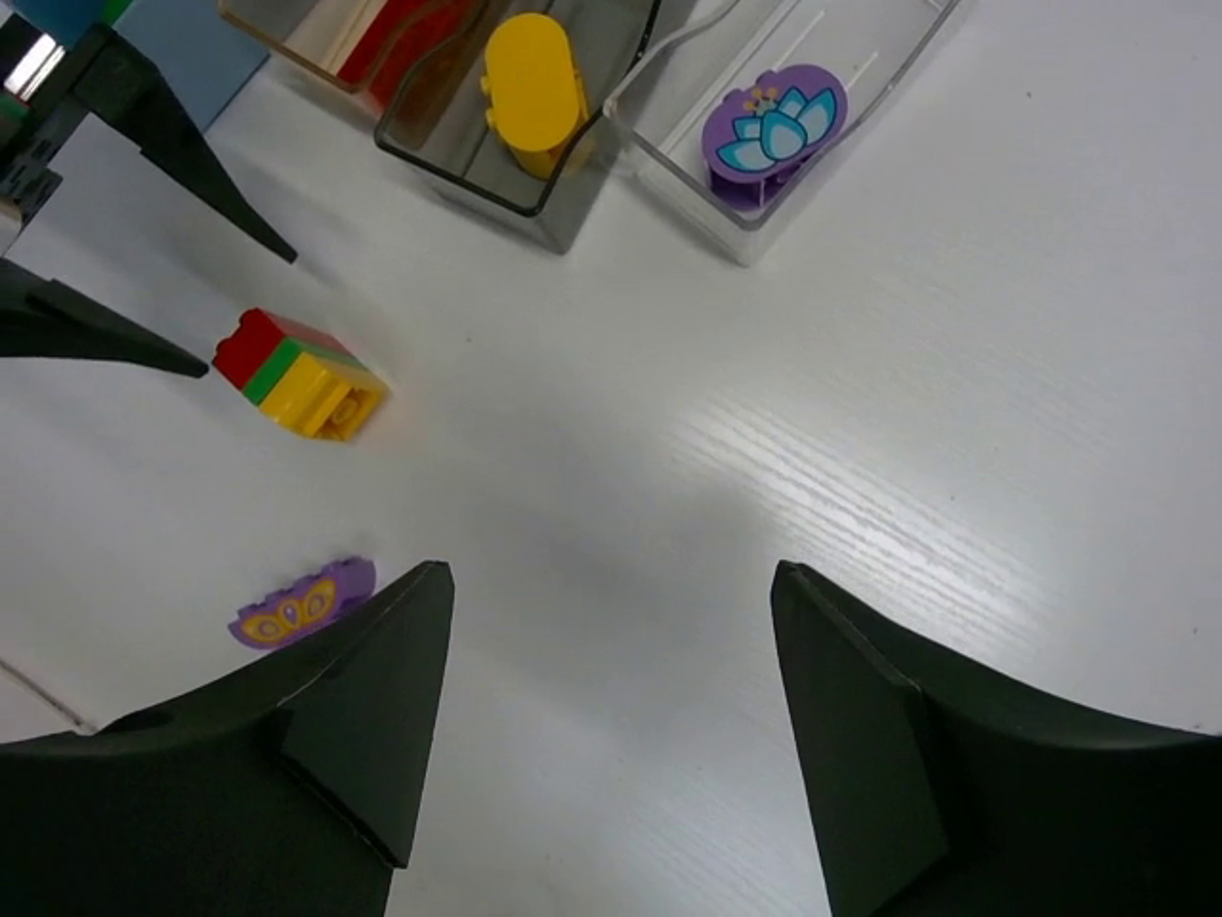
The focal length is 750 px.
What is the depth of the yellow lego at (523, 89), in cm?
32.8
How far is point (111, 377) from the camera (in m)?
0.389
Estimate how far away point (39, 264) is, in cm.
39.7
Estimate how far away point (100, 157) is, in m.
0.394
